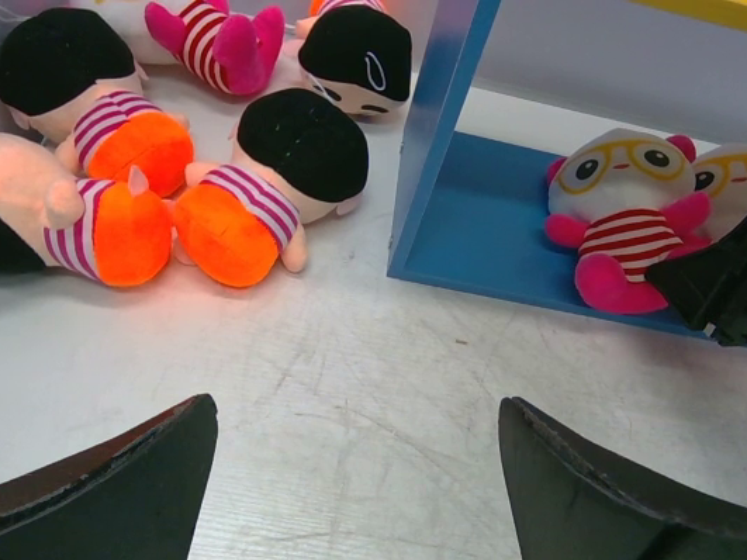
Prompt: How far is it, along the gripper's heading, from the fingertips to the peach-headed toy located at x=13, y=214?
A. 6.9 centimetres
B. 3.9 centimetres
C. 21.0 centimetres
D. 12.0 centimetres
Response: C.

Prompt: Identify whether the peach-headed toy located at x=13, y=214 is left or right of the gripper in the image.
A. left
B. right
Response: A.

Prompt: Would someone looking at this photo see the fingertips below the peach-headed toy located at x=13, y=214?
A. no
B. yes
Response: B.

